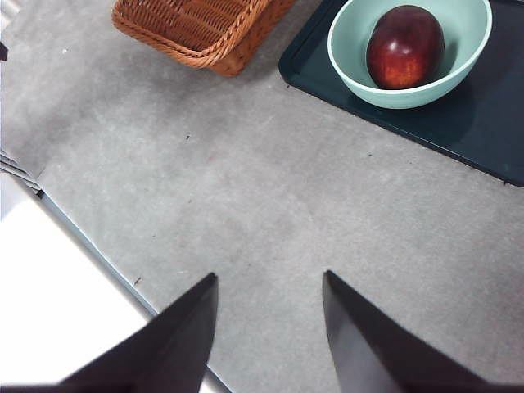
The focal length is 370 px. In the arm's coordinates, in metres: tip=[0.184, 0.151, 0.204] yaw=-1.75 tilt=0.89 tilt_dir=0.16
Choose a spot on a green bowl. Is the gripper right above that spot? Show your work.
Green bowl: pixel (351, 70)
Going straight down, the gripper lands at: (361, 335)
Offset right in the picture ≈ 0.022 m, after correcting for the viewing angle (in raw pixels, the point is left of the landing spot)
Offset up in the picture ≈ 0.209 m
Picture right, in the arm's axes = (cos(yaw), sin(yaw)) = (cos(-1.75), sin(-1.75)) = (-0.178, -0.984)
Picture up, in the arm's axes = (-sin(yaw), cos(yaw)) = (0.984, -0.178)
Move = offset right × picture right + offset up × picture up = 0.022 × (-0.178, -0.984) + 0.209 × (0.984, -0.178) = (0.202, -0.059) m
Target = tip + move = (0.184, 0.151) + (0.202, -0.059) = (0.386, 0.092) m
Length of the move = √(0.202² + (-0.059)²) = 0.210 m
Lined up (within 0.02 m)? 0.210 ≥ 0.02, so no
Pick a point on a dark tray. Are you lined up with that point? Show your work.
Dark tray: pixel (491, 138)
Going straight down, the gripper lands at: (361, 335)
Offset right in the picture ≈ 0.117 m
Offset up in the picture ≈ 0.140 m
Picture right, in the arm's axes = (cos(yaw), sin(yaw)) = (cos(-1.75), sin(-1.75)) = (-0.178, -0.984)
Picture up, in the arm's axes = (-sin(yaw), cos(yaw)) = (0.984, -0.178)
Move = offset right × picture right + offset up × picture up = 0.117 × (-0.178, -0.984) + 0.140 × (0.984, -0.178) = (0.117, -0.140) m
Target = tip + move = (0.184, 0.151) + (0.117, -0.140) = (0.301, 0.011) m
Length of the move = √(0.117² + (-0.140)²) = 0.182 m
Lined up (within 0.02 m)? 0.182 ≥ 0.02, so no
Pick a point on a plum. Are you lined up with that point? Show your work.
Plum: pixel (404, 46)
Going straight down, the gripper lands at: (361, 335)
Offset right in the picture ≈ 0.064 m
Offset up in the picture ≈ 0.201 m
Picture right, in the arm's axes = (cos(yaw), sin(yaw)) = (cos(-1.75), sin(-1.75)) = (-0.178, -0.984)
Picture up, in the arm's axes = (-sin(yaw), cos(yaw)) = (0.984, -0.178)
Move = offset right × picture right + offset up × picture up = 0.064 × (-0.178, -0.984) + 0.201 × (0.984, -0.178) = (0.186, -0.099) m
Target = tip + move = (0.184, 0.151) + (0.186, -0.099) = (0.370, 0.052) m
Length of the move = √(0.186² + (-0.099)²) = 0.211 m
Lined up (within 0.02 m)? 0.211 ≥ 0.02, so no
